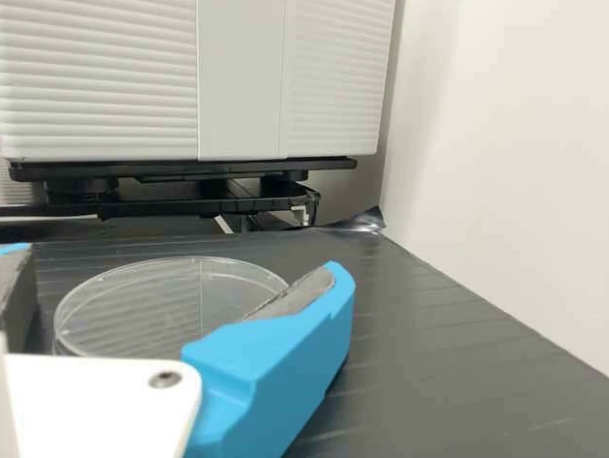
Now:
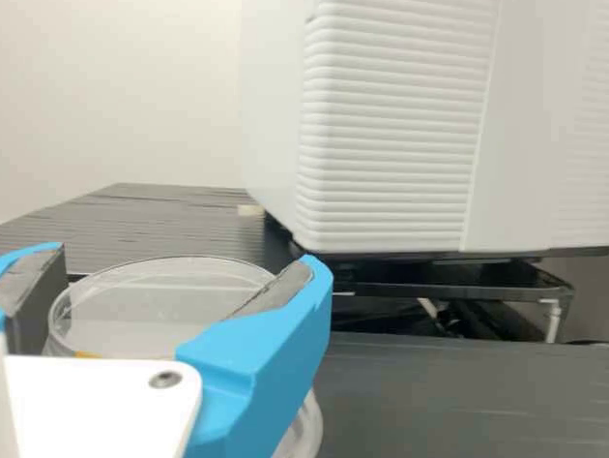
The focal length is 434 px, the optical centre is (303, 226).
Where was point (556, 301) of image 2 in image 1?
[303, 208]
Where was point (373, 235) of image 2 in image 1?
[89, 141]
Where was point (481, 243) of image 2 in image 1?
[218, 150]
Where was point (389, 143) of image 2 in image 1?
[89, 33]
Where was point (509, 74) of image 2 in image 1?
out of view
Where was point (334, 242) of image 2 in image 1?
[39, 149]
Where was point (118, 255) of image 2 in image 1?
out of view
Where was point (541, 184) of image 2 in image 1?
[271, 90]
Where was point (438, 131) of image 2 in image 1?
[148, 23]
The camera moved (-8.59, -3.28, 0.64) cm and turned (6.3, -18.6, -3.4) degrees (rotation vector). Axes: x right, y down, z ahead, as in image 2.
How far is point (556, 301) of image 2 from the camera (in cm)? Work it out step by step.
Match in image 1: (303, 208)
Lens distortion: small
Corrected for the turn = (303, 208) rotated by (-6.3, 18.6, 3.4) degrees = (449, 261)
Parallax in x = 449 - 556 = -107 px
Pixels from centre = 449 - 303 = 146 px
Depth = (focal length × move right - pixels from centre × move ahead) / parallax = (434 × (-8.59) - 146 × 0.64) / (-107) = (-3728.06 - 93.44) / (-107) = -3821.5 / (-107) = 35.7 cm
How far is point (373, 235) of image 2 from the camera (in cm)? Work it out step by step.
Match in image 1: (89, 141)
Lens distortion: small
Corrected for the turn = (89, 141) rotated by (-6.3, 18.6, 3.4) degrees = (250, 188)
Parallax in x = 250 - 373 = -123 px
Pixels from centre = 250 - 303 = -53 px
Depth = (focal length × move right - pixels from centre × move ahead) / parallax = (434 × (-8.59) - (-53) × 0.64) / (-123) = (-3728.06 - (-33.92)) / (-123) = -3694.14 / (-123) = 30.0 cm
